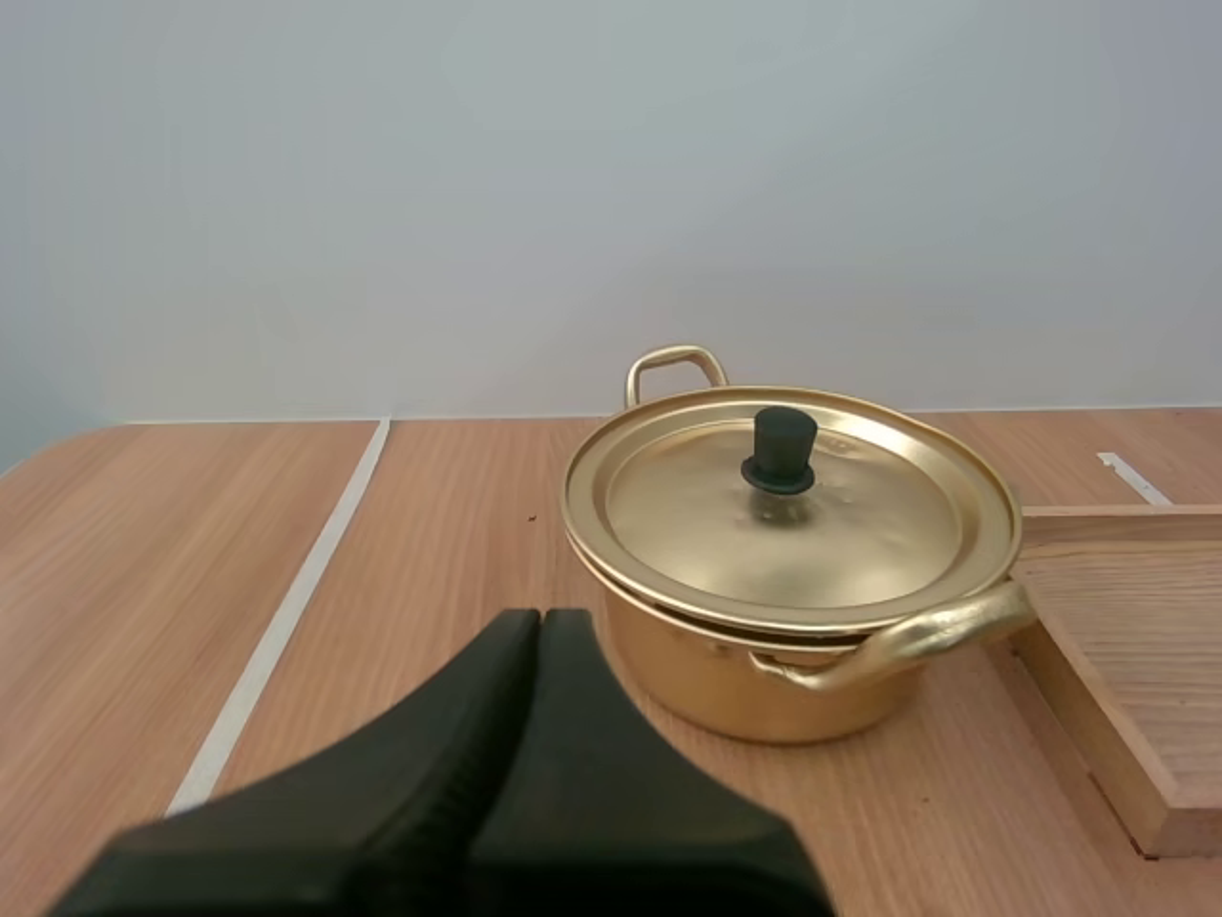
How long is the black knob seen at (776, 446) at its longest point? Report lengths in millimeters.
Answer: 33 mm, roughly.
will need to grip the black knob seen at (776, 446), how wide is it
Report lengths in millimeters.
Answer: Something like 21 mm.
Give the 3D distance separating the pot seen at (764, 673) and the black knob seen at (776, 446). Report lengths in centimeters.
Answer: About 8.2 cm apart.
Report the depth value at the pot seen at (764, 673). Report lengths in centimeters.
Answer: That's 23.0 cm.
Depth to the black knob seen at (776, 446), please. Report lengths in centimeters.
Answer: Its depth is about 26.8 cm.
